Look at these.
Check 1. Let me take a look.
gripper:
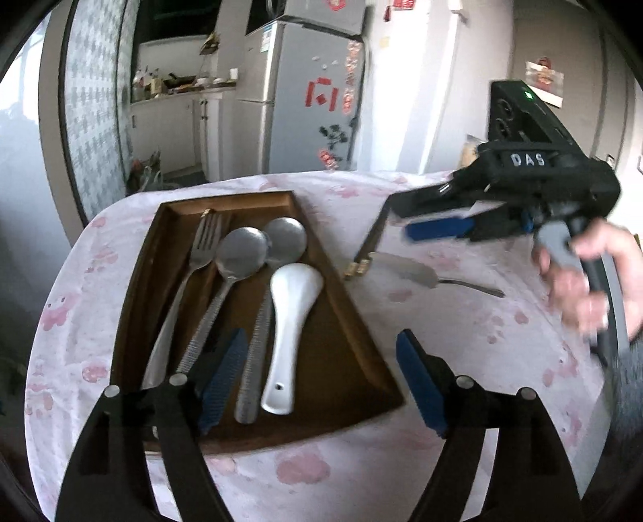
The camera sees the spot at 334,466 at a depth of 113 millimeters.
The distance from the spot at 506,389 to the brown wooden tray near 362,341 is 153 millimeters.
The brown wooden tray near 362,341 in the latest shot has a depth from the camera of 163 millimeters.
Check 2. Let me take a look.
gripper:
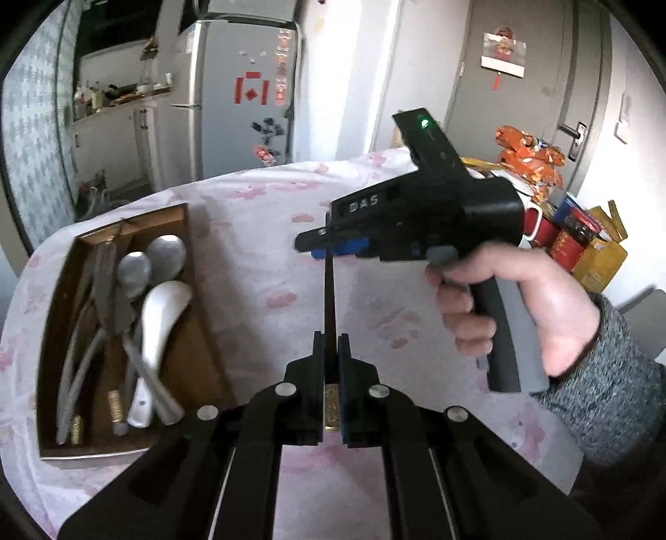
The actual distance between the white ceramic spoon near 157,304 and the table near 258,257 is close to 123 millimeters.
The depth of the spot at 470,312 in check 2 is 142 millimeters.
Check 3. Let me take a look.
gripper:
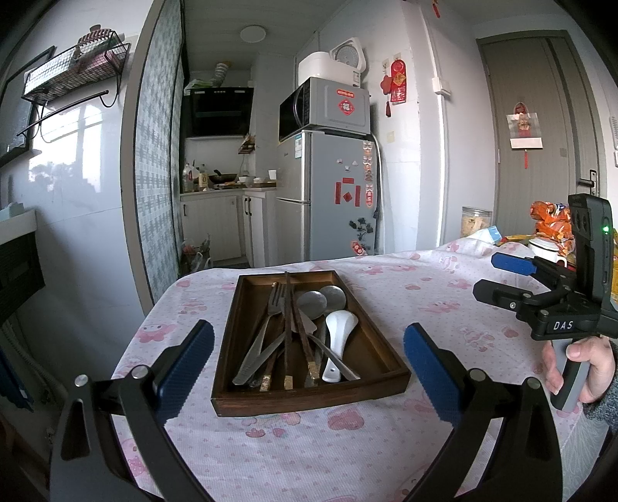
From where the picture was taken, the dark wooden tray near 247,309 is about 342 millimeters away.
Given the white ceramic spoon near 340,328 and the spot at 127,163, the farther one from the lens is the spot at 127,163.
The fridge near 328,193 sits 1016 millimeters from the camera.
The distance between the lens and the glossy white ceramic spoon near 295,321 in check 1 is 170 millimeters.
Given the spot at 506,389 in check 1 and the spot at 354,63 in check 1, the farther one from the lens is the spot at 354,63 in check 1.
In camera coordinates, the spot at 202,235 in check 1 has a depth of 235 millimeters.
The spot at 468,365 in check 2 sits 199 millimeters from the camera.
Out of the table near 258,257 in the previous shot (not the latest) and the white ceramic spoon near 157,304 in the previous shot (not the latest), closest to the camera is the white ceramic spoon.
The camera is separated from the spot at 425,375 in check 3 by 81 millimeters.
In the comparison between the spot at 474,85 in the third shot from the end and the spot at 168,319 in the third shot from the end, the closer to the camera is the spot at 168,319 in the third shot from the end.
